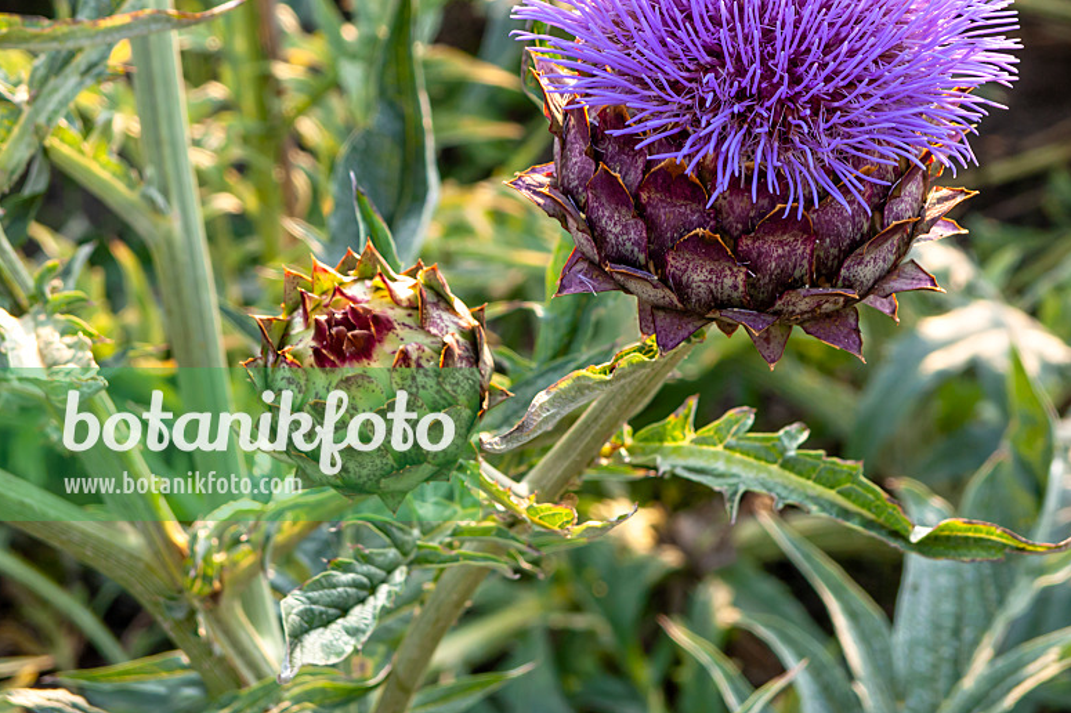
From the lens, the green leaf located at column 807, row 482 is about 41.9 cm away.
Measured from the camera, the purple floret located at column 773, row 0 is 41.8 cm away.
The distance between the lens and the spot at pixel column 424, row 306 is 41.1 cm.
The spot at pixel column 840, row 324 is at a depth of 41.3 cm.
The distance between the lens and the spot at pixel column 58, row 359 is 41.1 cm.
